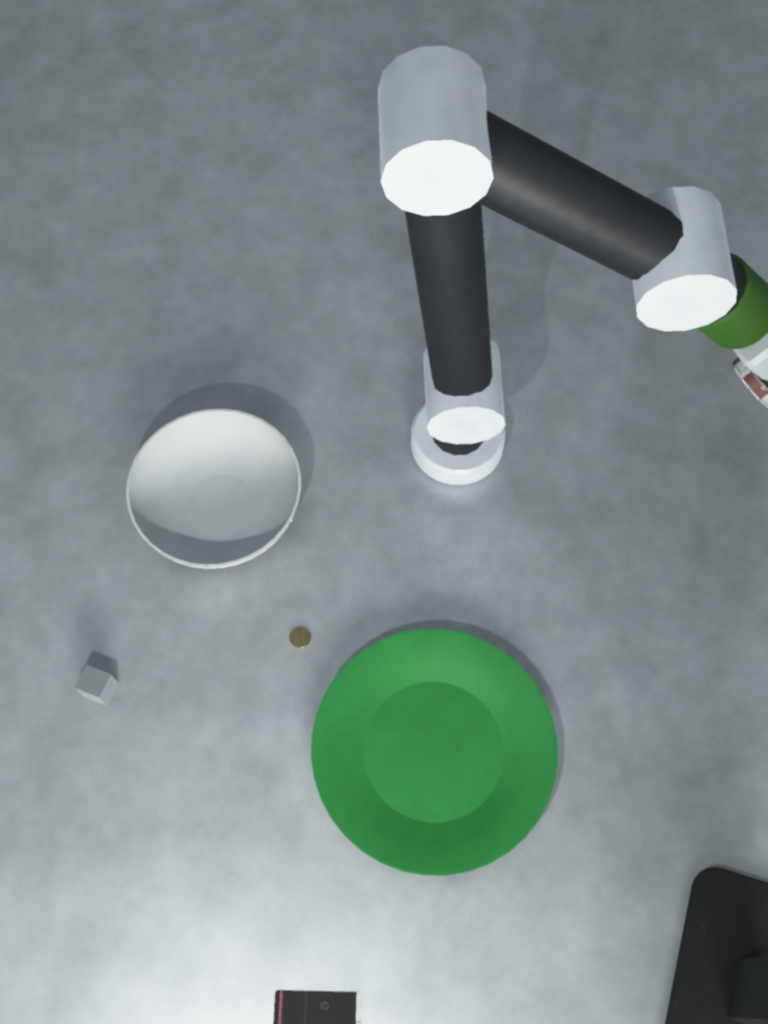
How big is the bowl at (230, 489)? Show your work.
Physical size ≈ 19.7 cm
Endpoints: (127, 489), (300, 489)
Apparent size = 300 − 127 = 173 px
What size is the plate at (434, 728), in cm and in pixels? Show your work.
Physical size ≈ 26.0 cm
Endpoints: (434, 629), (434, 875)
Apparent size = 875 − 629 = 246 px
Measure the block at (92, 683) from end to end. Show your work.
Physical size ≈ 3.9 cm
Endpoints: (80, 677), (112, 693)
Apparent size = √((112 − 80)² + (693 − 677)²) = 36 px
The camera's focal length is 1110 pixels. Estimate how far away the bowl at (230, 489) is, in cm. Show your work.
Depth = focal length × physical size / apparent size = 1110 × 19.7 / 173 = 126.4 cm
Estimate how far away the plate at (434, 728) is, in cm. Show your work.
Depth = focal length × physical size / apparent size = 1110 × 26.0 / 246 = 117.3 cm
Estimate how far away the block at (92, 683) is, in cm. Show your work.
Depth = focal length × physical size / apparent size = 1110 × 3.9 / 36 = 120.2 cm
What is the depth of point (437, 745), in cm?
119.9
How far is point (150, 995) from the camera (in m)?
1.10
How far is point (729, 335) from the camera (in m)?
1.05
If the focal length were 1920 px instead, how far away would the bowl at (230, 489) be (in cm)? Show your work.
Depth = focal length × physical size / apparent size = 1920 × 19.7 / 173 = 218.6 cm
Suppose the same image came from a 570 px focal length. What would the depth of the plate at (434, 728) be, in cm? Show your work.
Depth = focal length × physical size / apparent size = 570 × 26.0 / 246 = 60.2 cm
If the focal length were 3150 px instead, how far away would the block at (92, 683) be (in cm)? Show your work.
Depth = focal length × physical size / apparent size = 3150 × 3.9 / 36 = 341.2 cm
